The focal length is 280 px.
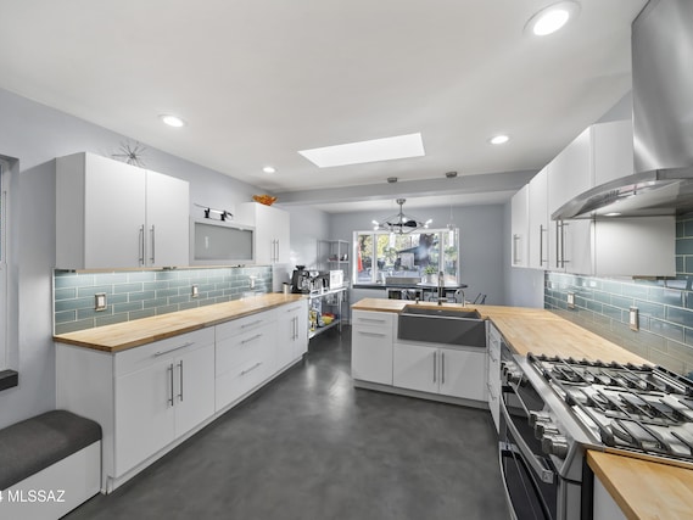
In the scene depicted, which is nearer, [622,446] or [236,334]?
[622,446]

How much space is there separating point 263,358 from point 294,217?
2.73 m

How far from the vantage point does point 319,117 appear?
2.05 m

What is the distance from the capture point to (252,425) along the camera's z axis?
2.34 meters

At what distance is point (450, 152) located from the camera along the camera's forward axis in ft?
8.76

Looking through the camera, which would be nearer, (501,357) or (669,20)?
(669,20)

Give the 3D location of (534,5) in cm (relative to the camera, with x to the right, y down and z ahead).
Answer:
(74, -101, 113)

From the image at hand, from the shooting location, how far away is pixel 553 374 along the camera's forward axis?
4.23ft

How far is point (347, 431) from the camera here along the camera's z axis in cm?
228

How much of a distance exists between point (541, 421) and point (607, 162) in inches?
51.8

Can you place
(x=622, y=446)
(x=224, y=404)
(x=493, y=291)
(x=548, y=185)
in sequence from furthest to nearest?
(x=493, y=291), (x=224, y=404), (x=548, y=185), (x=622, y=446)

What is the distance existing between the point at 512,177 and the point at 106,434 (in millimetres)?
4044

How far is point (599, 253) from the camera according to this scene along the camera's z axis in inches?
59.1

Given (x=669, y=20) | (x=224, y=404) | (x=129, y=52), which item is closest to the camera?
(x=669, y=20)

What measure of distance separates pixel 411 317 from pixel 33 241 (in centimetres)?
285

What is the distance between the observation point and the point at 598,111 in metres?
1.89

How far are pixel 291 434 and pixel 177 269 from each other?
1849 mm

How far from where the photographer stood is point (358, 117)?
2.04m

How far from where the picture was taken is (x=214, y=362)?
235 cm

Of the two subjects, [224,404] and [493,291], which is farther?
[493,291]

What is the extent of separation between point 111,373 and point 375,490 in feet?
5.59

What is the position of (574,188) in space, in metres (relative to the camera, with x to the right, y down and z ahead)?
(1.33, -0.42, 1.66)

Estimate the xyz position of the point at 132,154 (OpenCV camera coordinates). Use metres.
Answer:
(-1.79, -0.88, 2.38)
